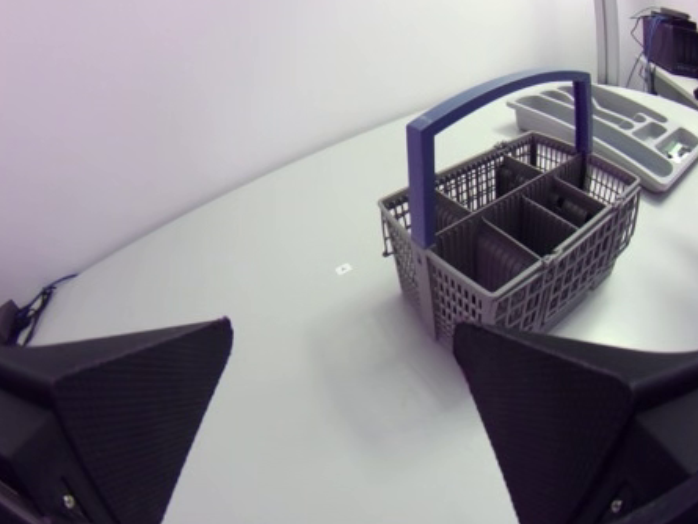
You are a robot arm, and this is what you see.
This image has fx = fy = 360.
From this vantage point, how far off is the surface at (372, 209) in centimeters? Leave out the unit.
52.0

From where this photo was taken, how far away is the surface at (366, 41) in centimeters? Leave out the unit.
65.8

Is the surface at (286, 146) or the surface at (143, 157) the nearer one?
surface at (143, 157)

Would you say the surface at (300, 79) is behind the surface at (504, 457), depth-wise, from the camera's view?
yes

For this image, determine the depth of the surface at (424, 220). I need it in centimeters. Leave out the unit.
24.0

